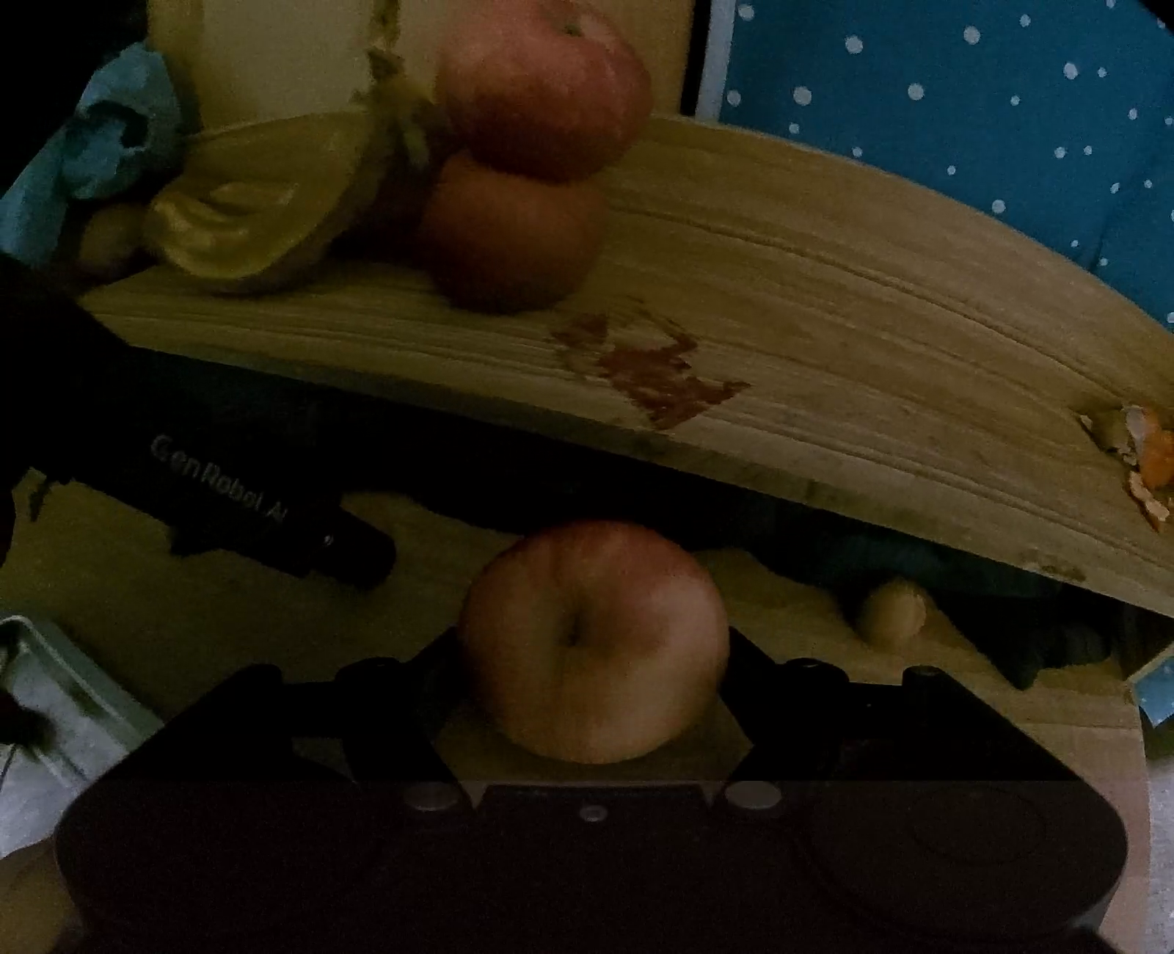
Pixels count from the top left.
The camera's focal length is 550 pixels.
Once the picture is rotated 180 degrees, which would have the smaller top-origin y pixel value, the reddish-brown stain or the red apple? the red apple
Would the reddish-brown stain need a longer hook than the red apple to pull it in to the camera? yes
